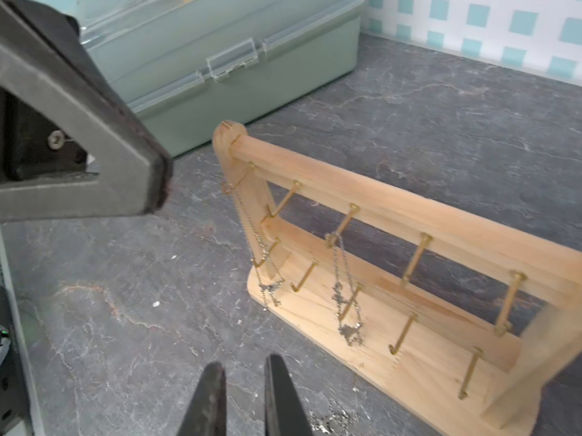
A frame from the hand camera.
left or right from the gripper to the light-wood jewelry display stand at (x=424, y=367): Right.
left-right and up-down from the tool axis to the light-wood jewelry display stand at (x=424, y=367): Right: 14.9cm / down: 16.0cm.
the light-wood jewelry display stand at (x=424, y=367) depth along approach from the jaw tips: 13.5cm.
